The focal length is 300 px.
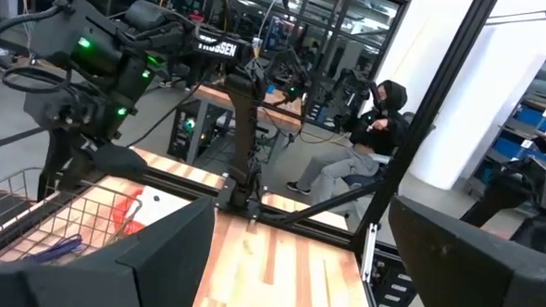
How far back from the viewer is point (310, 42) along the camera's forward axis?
13.746 ft

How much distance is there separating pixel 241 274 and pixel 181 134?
2326mm

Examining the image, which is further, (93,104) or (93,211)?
(93,211)

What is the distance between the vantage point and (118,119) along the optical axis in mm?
406

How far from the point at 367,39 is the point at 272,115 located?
2.702 meters

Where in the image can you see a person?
(368, 141)

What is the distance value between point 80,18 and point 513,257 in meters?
0.412

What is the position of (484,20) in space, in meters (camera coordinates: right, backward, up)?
(0.448, -0.626, 0.281)

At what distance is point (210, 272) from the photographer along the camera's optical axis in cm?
62.8

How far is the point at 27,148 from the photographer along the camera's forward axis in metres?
2.266

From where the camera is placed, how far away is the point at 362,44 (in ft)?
13.850

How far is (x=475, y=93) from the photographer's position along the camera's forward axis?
13.688ft

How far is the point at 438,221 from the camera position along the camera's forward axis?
3.21 inches

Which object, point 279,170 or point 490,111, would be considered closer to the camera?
point 279,170

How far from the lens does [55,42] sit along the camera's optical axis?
0.327 metres

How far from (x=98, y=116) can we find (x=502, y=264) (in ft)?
1.410

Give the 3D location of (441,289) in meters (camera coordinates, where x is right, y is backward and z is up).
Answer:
(0.045, -0.077, -0.036)

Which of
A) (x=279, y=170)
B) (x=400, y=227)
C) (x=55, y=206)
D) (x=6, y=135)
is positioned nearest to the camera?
(x=400, y=227)
